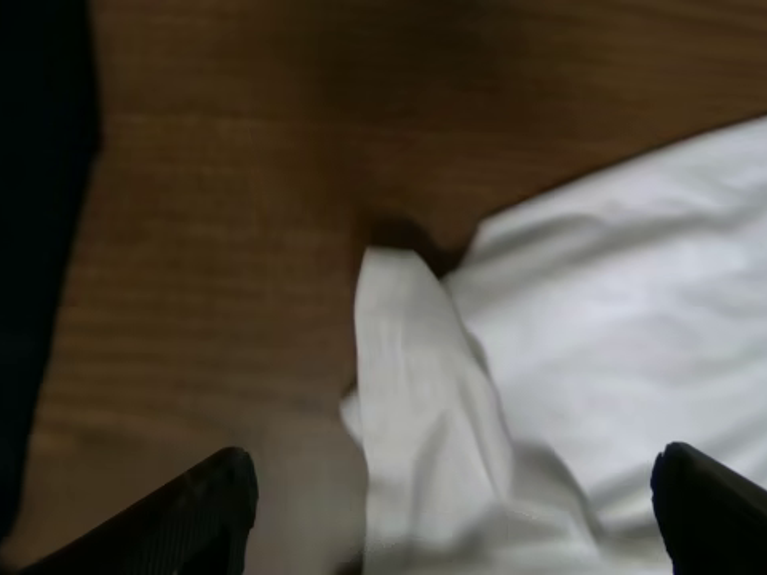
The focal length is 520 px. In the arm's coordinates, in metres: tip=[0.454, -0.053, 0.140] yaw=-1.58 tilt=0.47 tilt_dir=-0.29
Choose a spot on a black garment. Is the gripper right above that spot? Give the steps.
Black garment: pixel (16, 72)
Where the gripper would land: (411, 362)
Gap right in the picture ≈ -0.161 m
Gap up in the picture ≈ 0.121 m
Picture right, in the arm's axes = (cos(yaw), sin(yaw)) = (cos(-1.58), sin(-1.58)) = (-0.009, -1.000)
Picture up, in the arm's axes = (-sin(yaw), cos(yaw)) = (1.000, -0.009)
Move = gap right * picture right + gap up * picture up = -0.161 * (-0.009, -1.000) + 0.121 * (1.000, -0.009) = (0.122, 0.160) m
Target = tip + move = (0.454, -0.053) + (0.122, 0.160) = (0.576, 0.107) m
Distance to move = sqrt(0.122^2 + 0.160^2) = 0.201 m
Lined up (within 0.02 m)? 0.201 >= 0.02, so no
